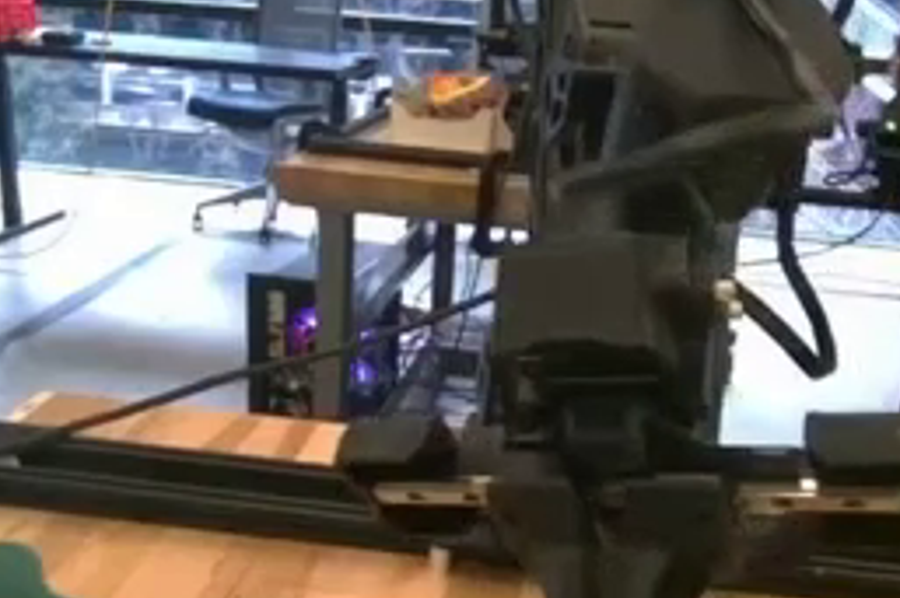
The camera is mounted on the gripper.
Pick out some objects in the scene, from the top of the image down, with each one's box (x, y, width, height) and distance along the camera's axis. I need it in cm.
- wooden workbench: [270, 108, 259, 312]; 188.5 cm
- black computer tower: [245, 259, 158, 157]; 258.9 cm

